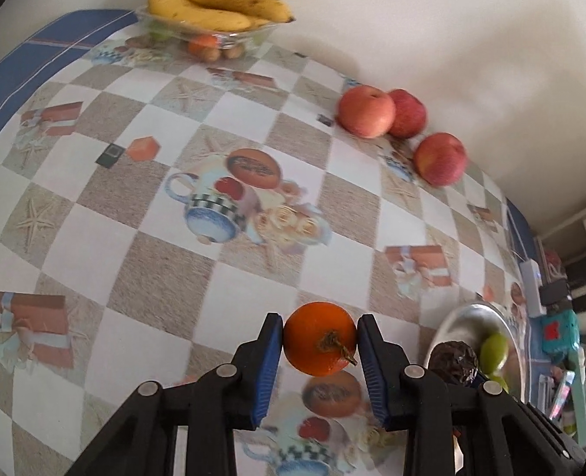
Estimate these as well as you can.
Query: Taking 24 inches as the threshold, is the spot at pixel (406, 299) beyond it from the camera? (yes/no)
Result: no
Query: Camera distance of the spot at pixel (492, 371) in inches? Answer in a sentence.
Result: From the lens, the spot at pixel (492, 371) is about 8.8 inches away.
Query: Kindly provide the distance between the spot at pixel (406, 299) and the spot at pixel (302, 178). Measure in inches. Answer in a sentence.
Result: The direct distance between the spot at pixel (406, 299) and the spot at pixel (302, 178) works out to 6.1 inches.
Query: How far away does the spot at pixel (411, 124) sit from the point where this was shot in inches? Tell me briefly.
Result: The depth of the spot at pixel (411, 124) is 13.0 inches.
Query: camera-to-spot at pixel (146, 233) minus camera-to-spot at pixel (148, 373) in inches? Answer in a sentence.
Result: Relative to the camera, the spot at pixel (146, 233) is deeper than the spot at pixel (148, 373) by 1.5 inches.
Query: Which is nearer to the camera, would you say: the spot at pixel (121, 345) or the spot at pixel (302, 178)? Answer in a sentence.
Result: Weighing the spot at pixel (121, 345) against the spot at pixel (302, 178) for camera distance, the nearer is the spot at pixel (121, 345).
